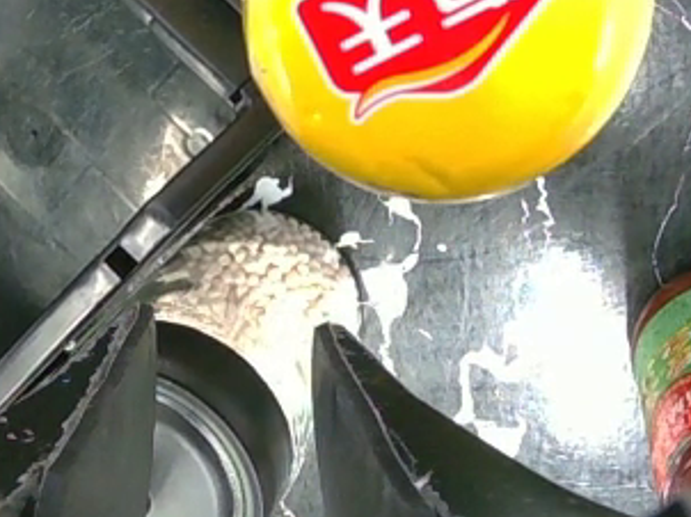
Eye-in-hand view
Along the camera's viewing axis, the point at (387, 383) is 4.4in out.
The distance from the point at (369, 428) to the point at (72, 257) is 8.9in.
The point at (67, 115) lies at a distance from the point at (65, 218) of about 1.4in.
Comparing the point at (67, 115) and the point at (369, 428), the smaller distance from the camera belongs to the point at (369, 428).
Along the camera's viewing axis, the point at (65, 218) is 11.7in out.
The distance between the lens and the point at (72, 257) is 11.8in.
